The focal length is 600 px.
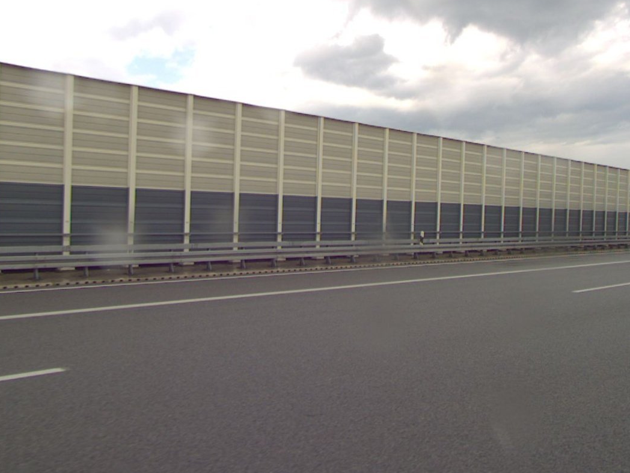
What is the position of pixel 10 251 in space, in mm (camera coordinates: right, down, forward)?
(-7512, 370, 14107)

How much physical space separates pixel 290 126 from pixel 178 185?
5.26 meters

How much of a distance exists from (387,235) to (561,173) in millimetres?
16865

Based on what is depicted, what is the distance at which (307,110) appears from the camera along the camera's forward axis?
22339 mm

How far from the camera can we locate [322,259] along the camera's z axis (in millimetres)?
22924

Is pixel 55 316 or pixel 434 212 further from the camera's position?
pixel 434 212

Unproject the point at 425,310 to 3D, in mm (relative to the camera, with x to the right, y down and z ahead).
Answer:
(1875, 1222, 10554)

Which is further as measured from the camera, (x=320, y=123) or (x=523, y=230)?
(x=523, y=230)

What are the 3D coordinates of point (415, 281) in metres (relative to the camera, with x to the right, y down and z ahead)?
(2.56, 1.11, 15.84)

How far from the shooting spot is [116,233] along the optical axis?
1711 cm

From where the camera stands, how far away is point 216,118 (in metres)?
19.7

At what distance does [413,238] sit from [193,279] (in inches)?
489

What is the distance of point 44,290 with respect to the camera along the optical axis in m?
12.7

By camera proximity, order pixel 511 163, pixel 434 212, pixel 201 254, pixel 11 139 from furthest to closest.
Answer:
pixel 511 163
pixel 434 212
pixel 201 254
pixel 11 139

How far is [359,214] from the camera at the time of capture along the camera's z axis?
81.8ft

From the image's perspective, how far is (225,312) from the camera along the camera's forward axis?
9904 mm

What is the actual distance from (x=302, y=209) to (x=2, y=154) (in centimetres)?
1090

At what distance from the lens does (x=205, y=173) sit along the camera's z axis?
63.9 feet

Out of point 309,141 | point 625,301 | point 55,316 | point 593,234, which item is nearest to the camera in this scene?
point 55,316

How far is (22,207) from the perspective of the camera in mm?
15400

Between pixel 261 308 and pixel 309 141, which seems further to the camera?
pixel 309 141

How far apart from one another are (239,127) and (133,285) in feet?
26.0

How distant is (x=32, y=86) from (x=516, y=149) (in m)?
26.1
